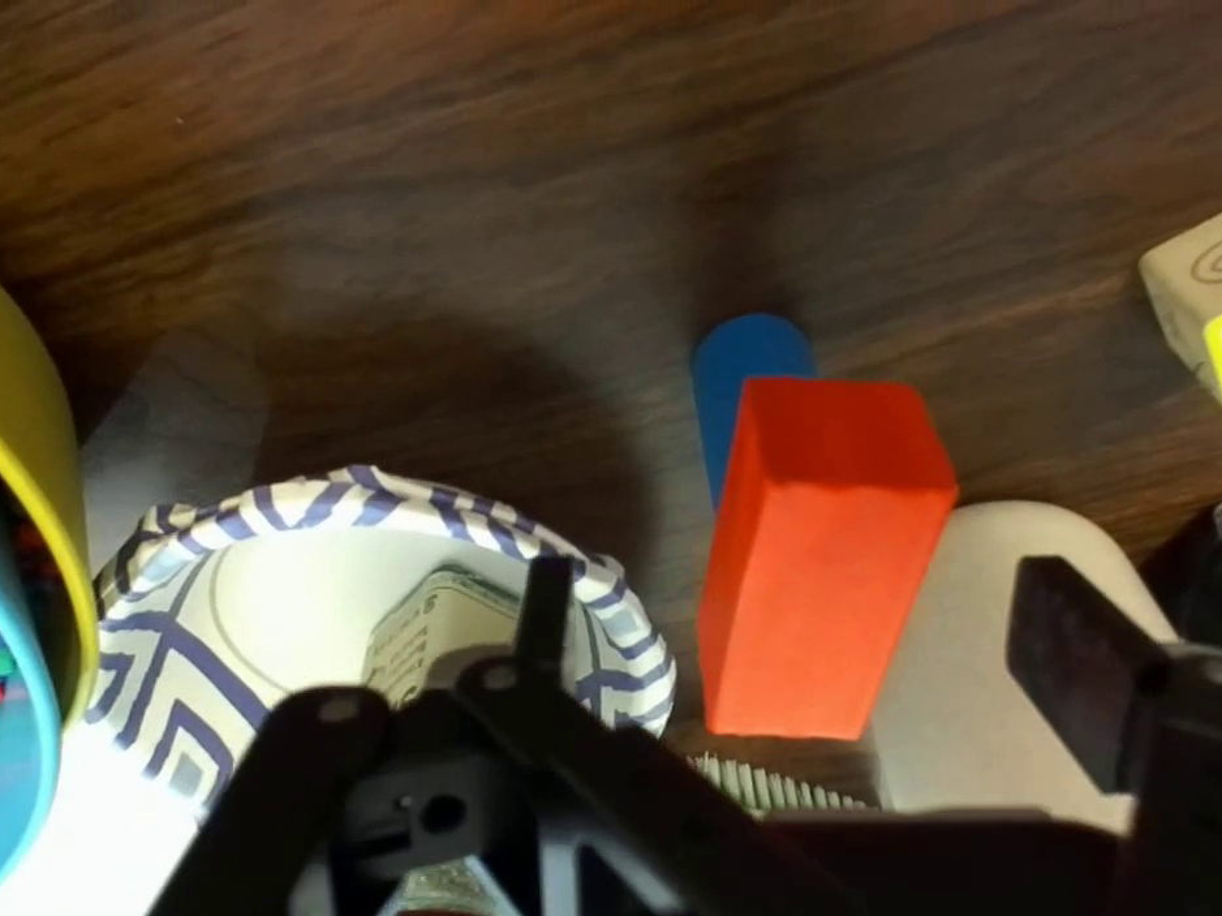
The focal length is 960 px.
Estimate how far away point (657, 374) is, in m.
0.23
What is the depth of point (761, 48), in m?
0.18
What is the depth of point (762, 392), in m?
0.15
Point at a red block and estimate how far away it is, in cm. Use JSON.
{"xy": [839, 497], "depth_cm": 13.5}
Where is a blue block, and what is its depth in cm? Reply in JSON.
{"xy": [752, 347], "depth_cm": 21.0}
